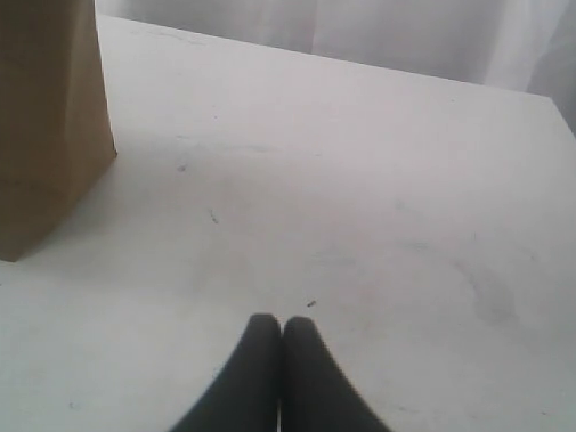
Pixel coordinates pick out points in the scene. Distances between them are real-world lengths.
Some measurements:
- point 438,204 → point 29,390 length: 0.318 m
- less depth (point 429,203 vs point 462,45): Point 429,203
- deeper of point 29,390 and point 129,102: Point 129,102
- point 486,311-point 438,204 closer to camera: Point 486,311
- Euclidean point 129,102–point 462,45: 0.409 m
- lens-to-point 79,270 distance: 0.345 m
